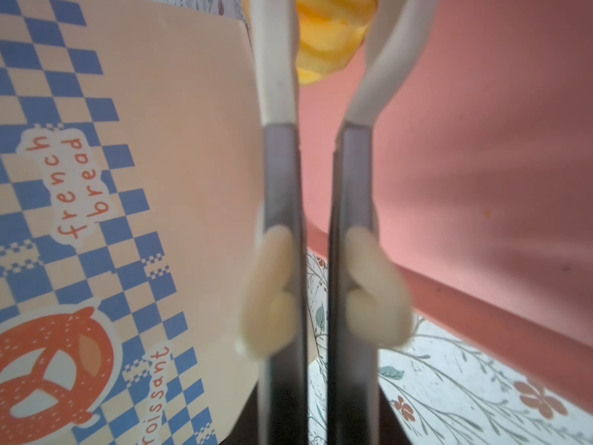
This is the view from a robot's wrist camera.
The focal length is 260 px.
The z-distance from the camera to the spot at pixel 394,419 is 5.8 cm.
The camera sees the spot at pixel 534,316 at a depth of 8.2 cm.
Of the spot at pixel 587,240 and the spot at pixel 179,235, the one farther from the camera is the spot at pixel 179,235.
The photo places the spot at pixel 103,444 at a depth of 14.6 cm.
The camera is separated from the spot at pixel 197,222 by 17.4 cm.
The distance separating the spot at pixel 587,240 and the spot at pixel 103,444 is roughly 22.2 cm.
